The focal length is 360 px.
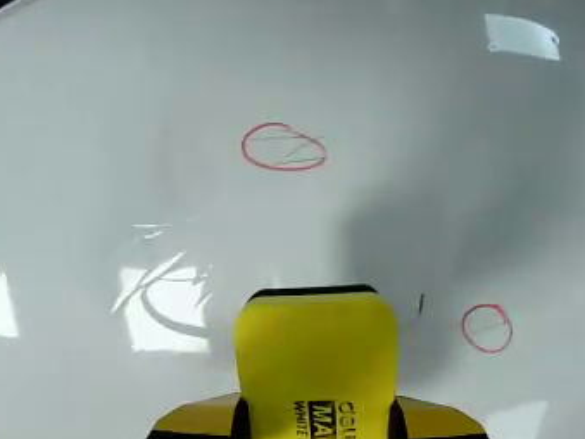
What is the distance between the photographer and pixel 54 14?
0.625 feet

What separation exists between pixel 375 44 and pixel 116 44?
15.5cm

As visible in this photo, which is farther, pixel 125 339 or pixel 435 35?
pixel 125 339

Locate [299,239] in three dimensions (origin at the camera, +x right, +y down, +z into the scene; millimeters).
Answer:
(4, 10, 188)

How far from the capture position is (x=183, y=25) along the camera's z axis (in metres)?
0.185

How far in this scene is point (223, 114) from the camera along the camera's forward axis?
18.7cm

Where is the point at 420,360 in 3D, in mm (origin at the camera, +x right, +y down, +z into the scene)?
(72, 80, 188)

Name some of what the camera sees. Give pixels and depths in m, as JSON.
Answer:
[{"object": "eraser", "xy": [314, 356], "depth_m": 0.094}]

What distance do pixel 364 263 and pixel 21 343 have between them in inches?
10.27

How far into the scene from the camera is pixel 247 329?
3.80 inches

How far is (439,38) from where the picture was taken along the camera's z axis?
0.174m

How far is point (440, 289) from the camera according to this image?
18.4cm

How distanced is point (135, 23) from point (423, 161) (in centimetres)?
19.0

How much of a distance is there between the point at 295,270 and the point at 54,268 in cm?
16.2

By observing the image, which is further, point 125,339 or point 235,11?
point 125,339

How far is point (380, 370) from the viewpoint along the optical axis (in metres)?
0.092

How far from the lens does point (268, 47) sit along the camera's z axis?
182 millimetres
